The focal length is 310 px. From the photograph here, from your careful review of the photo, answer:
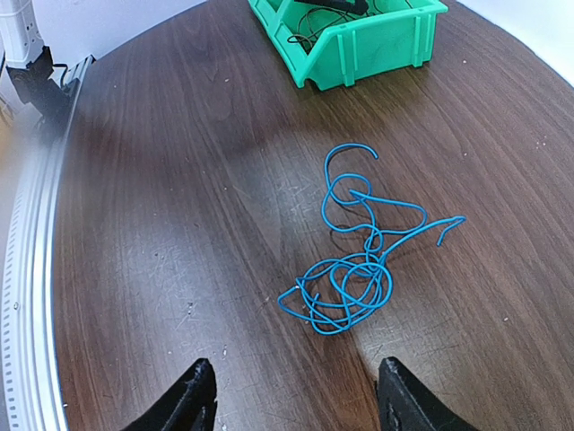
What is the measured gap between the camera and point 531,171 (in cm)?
22.2

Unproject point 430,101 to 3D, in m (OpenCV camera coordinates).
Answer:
(0.146, -0.117, 0.282)

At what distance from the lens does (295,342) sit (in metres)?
0.205

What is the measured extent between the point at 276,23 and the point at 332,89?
11.8 centimetres

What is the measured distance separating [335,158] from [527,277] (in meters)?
0.196

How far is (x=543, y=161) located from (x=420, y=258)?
17.2 cm

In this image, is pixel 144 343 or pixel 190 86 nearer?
pixel 144 343

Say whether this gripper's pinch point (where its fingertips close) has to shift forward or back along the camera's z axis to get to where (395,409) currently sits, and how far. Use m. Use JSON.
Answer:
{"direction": "back", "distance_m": 0.017}

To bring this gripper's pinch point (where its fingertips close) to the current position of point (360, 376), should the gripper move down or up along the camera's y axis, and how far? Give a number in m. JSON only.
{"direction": "down", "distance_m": 0.057}

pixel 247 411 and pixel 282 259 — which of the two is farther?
pixel 282 259

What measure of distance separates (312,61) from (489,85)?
208mm

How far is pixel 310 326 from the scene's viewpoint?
0.209 meters

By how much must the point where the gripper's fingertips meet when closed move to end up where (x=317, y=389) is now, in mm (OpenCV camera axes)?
(17, 67, 94)

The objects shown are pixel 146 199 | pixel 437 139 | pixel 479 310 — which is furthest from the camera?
pixel 146 199

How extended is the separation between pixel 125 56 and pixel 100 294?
1.622 ft

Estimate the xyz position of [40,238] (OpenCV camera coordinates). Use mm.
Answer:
(-340, 34, 315)

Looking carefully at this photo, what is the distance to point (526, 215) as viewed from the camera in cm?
20.7

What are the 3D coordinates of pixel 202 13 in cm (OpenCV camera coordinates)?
(-18.3, -41.0, 51.3)

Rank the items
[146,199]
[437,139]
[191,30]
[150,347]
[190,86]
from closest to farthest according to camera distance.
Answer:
1. [150,347]
2. [437,139]
3. [146,199]
4. [190,86]
5. [191,30]

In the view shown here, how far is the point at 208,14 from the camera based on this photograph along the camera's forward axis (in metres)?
0.498

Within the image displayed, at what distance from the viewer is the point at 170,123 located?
1.143 feet

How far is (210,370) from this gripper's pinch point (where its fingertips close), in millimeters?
29

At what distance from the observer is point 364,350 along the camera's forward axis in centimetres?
19.3

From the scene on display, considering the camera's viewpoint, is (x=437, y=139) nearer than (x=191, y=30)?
Yes

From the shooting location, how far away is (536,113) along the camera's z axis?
249 mm

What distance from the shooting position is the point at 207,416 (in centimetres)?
8.1

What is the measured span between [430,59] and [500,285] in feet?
0.891
